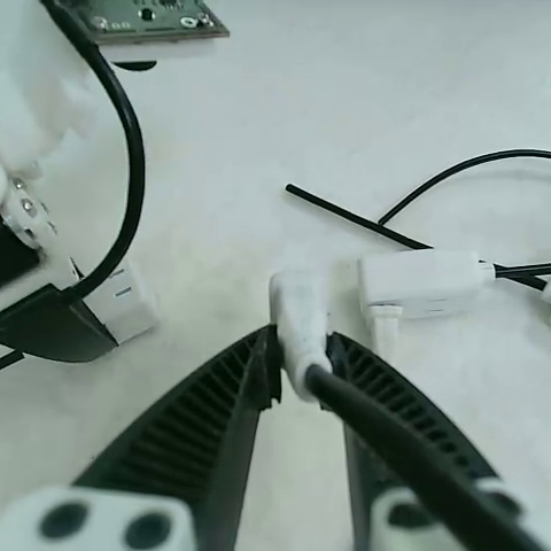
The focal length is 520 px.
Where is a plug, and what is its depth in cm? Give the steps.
Pixel: (296, 304)
Endpoints: (278, 336), (326, 335)
Size in pixels = √((326 - 278)² + (336 - 335)²) = 48 px
True size ≈ 1.2 cm
Distance = focal length · true size / size in pixels = 520 · 1.2 / 48 = 13.0 cm
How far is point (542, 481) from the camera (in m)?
0.194
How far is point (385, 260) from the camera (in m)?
0.216
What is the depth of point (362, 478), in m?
0.085
